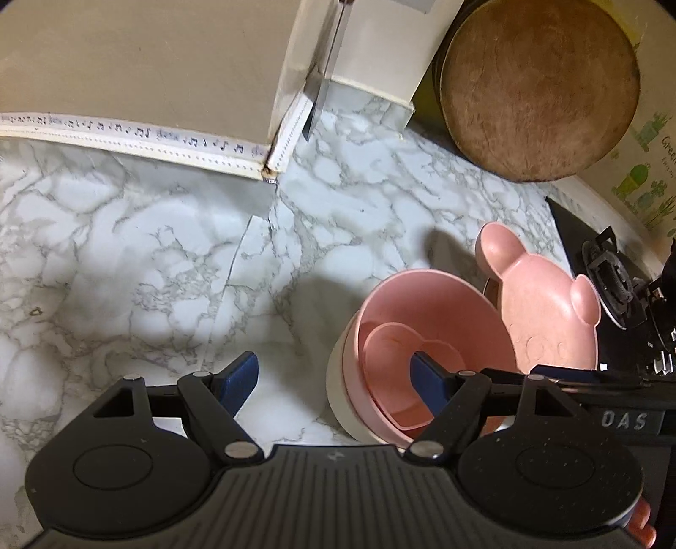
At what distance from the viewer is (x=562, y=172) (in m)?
0.457

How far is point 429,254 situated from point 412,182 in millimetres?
118

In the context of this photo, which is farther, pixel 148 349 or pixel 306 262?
pixel 306 262

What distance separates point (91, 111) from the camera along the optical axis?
0.197m

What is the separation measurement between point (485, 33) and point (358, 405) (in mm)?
436

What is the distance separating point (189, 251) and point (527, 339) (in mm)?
345

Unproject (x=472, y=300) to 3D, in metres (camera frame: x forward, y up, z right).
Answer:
(0.190, -0.013, 0.089)

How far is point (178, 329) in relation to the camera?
21.6 cm

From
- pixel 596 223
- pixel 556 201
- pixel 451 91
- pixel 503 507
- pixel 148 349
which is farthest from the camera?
pixel 596 223

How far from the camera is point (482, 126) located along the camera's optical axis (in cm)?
41.1

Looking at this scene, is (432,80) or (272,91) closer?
(272,91)

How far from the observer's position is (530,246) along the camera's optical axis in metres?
0.423

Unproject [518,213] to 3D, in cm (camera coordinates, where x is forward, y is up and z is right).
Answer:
(45.9, 11.3, 31.0)

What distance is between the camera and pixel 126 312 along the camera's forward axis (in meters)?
0.207

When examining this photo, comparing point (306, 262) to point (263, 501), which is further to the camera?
point (306, 262)

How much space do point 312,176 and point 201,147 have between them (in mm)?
138

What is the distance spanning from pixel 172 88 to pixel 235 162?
85 millimetres

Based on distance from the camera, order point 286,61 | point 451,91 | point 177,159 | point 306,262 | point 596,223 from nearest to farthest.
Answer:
point 286,61, point 177,159, point 306,262, point 451,91, point 596,223

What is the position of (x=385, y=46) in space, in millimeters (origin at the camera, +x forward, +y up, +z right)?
(337, 317, 69)

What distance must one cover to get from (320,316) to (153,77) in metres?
0.241

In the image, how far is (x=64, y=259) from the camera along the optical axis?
20.5 cm

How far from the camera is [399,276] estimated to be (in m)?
0.178

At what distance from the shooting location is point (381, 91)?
398mm
